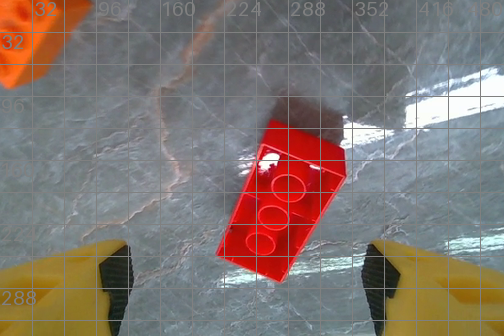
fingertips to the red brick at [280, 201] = 3.8 centimeters
